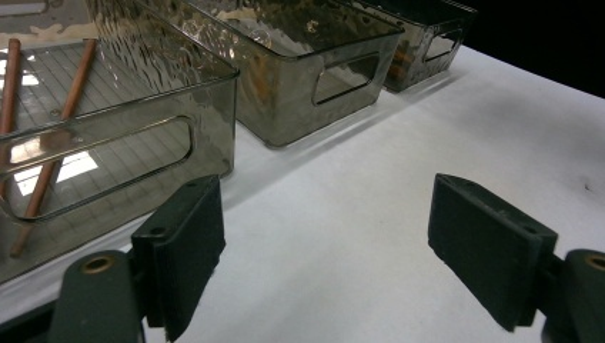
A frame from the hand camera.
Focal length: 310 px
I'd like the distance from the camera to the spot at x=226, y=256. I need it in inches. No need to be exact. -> 7 inches
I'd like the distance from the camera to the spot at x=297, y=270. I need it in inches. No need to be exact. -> 7 inches
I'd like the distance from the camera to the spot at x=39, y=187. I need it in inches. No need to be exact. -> 7 inches
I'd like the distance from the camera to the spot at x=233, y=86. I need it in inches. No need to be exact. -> 7 inches
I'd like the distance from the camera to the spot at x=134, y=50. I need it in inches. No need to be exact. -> 11 inches
